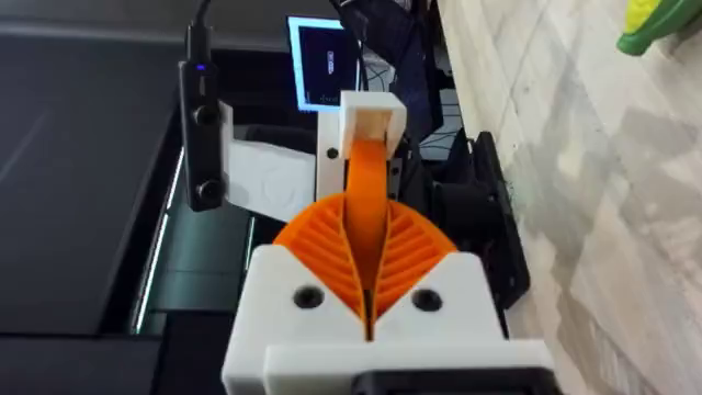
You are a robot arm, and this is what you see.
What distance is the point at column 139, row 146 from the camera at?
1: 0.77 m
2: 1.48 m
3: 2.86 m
3
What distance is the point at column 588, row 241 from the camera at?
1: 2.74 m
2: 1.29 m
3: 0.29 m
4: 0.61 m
3
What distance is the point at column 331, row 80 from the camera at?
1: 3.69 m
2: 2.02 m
2
